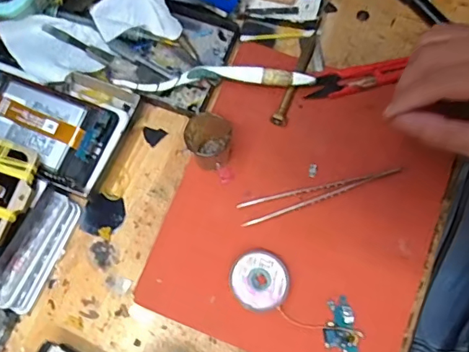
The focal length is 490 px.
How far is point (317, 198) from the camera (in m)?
0.398
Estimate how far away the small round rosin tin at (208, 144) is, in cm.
41.0
